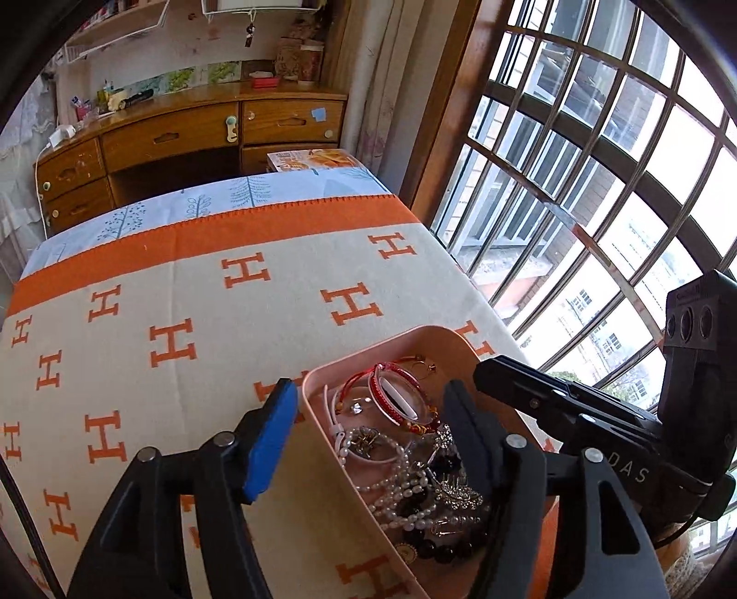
<question>Depth of the spot at (270, 80) from the viewer?</question>
<answer>approximately 687 millimeters</answer>
<question>What is the distance between the camera and the spot at (422, 431)?</question>
<answer>approximately 174 millimeters</answer>
<question>Calculate the distance from the spot at (393, 465) to the spot at (323, 310).</question>
<answer>approximately 149 millimeters</answer>
<question>How far back from the lens is the spot at (482, 341)?</question>
<answer>approximately 274 millimeters</answer>
<question>Determine whether the spot at (240, 370) is positioned farther from the camera than the spot at (323, 310).</question>
<answer>nope</answer>
